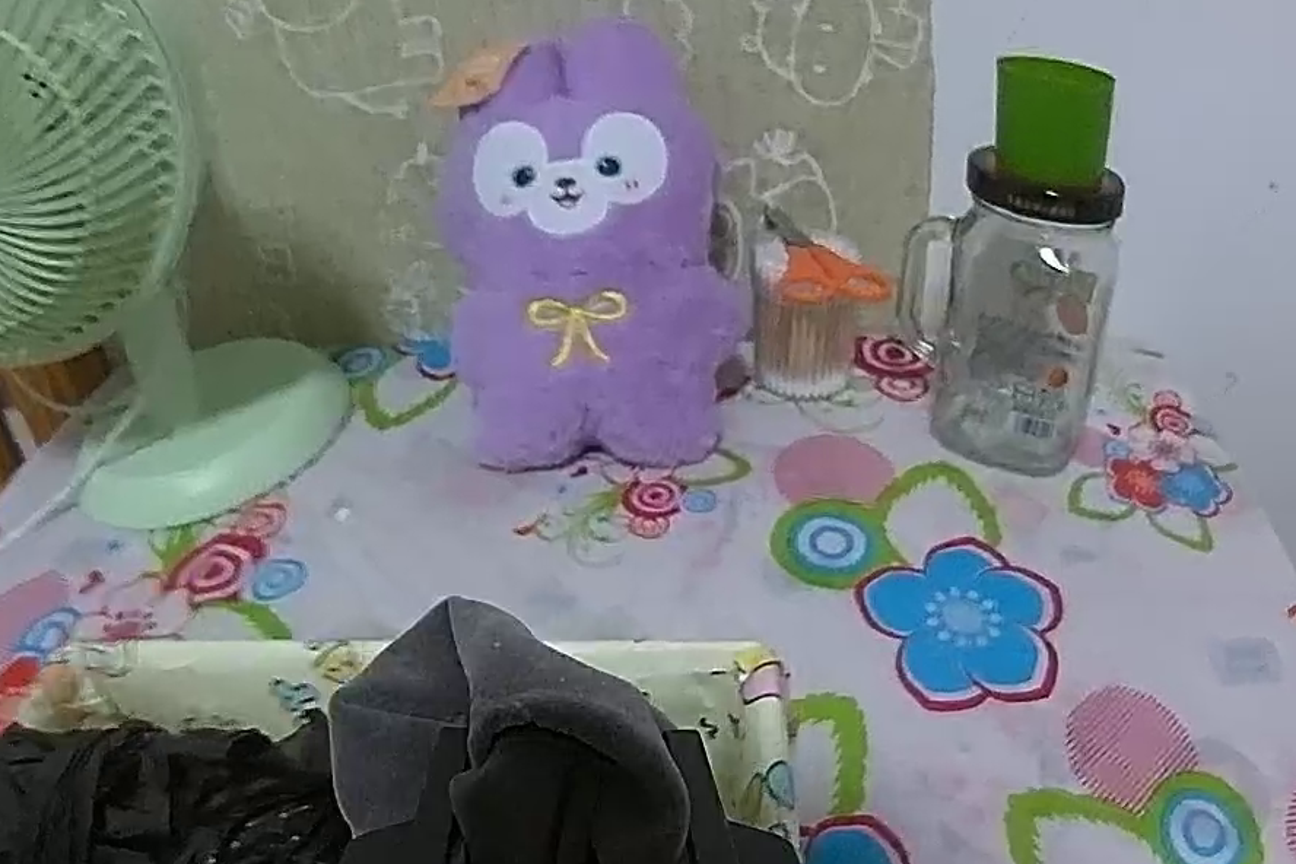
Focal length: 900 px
Question: Is the width of the purple plush bunny too great for fingers that open to 8 inches? (yes/no)
Answer: No

Question: Which way, closer to the camera or farther from it, must the purple plush bunny be carried to arrive at the rolled dark grey sock?
Answer: closer

Question: As seen in the frame, should the purple plush bunny be carried up or down to reach the rolled dark grey sock?
Answer: down

